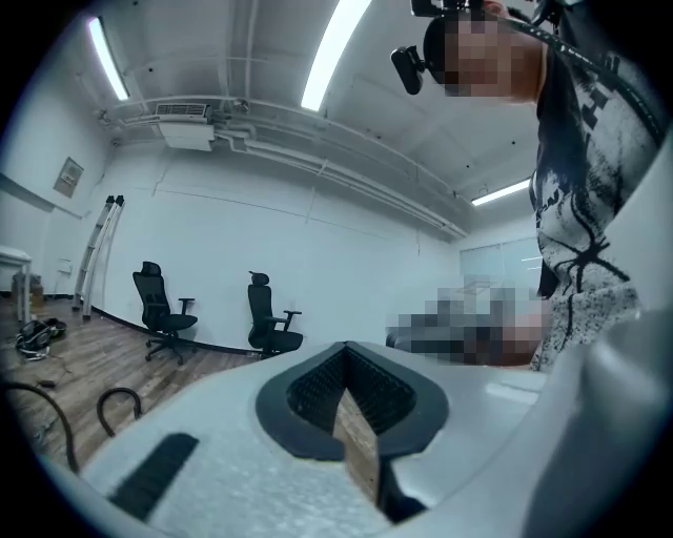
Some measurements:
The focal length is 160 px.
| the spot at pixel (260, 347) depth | 1.46 meters |
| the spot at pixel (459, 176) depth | 2.63 meters |
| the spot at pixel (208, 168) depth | 1.85 meters |
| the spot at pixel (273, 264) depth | 2.16 meters |
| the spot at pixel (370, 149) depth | 2.38 meters |
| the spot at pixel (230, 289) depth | 1.89 meters |
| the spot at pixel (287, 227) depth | 2.28 meters |
